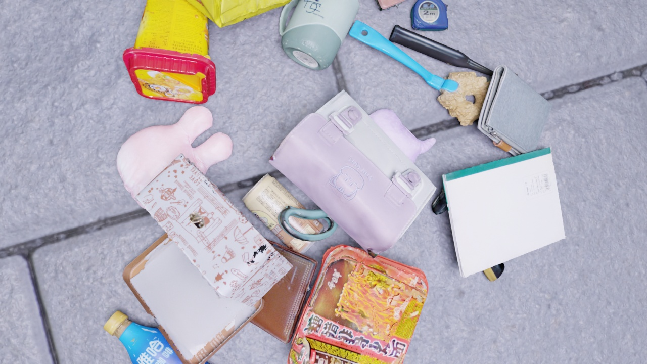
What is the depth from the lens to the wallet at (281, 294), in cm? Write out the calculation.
Edge pixels: (294, 251), (265, 331)
True size across the view ~ 11.9 cm
Size in the image = sqrt((294 - 265)**2 + (331 - 251)**2) = 85 px
Focal length ~ 460 px
Depth = focal length * true size / size in the image = 460 * 11.9 / 85 = 64.4 cm
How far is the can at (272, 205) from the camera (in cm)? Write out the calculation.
Edge pixels: (252, 186), (312, 244)
True size across the view ~ 11.9 cm
Size in the image = sqrt((312 - 252)**2 + (244 - 186)**2) = 83 px
Depth = focal length * true size / size in the image = 460 * 11.9 / 83 = 66.0 cm
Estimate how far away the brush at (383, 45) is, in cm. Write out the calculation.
Edge pixels: (357, 20), (478, 117)
True size across the view ~ 23.5 cm
Size in the image = sqrt((478 - 357)**2 + (117 - 20)**2) = 155 px
Depth = focal length * true size / size in the image = 460 * 23.5 / 155 = 69.7 cm
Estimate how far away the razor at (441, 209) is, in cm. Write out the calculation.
Edge pixels: (435, 197), (499, 277)
True size across the view ~ 15.4 cm
Size in the image = sqrt((499 - 435)**2 + (277 - 197)**2) = 102 px
Depth = focal length * true size / size in the image = 460 * 15.4 / 102 = 69.5 cm
